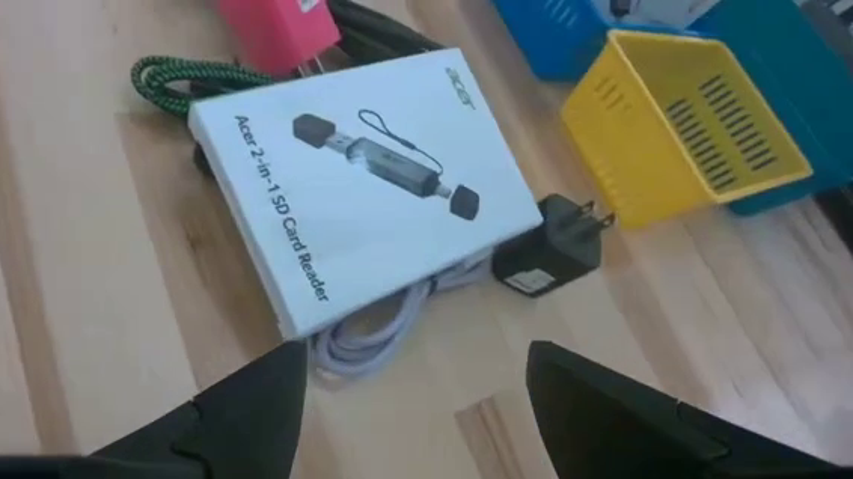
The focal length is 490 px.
how much further does the gripper need to advance to be level with the red charger
[mm]
Looks like 123 millimetres.
is the red charger left of the jaws
Yes.
